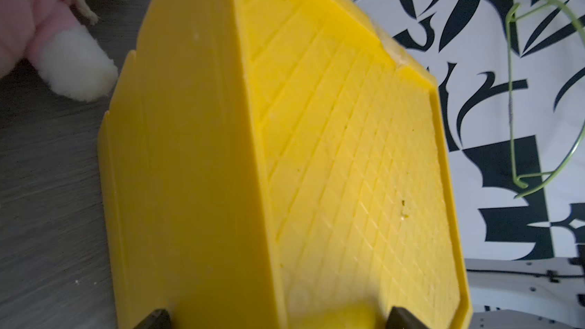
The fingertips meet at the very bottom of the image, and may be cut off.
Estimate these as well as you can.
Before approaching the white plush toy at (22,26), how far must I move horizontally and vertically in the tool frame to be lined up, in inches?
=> Move 6.3 inches to the left and 4.3 inches up.
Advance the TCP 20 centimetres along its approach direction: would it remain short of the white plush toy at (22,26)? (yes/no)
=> no
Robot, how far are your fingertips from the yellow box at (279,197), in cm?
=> 5.4 centimetres, roughly.
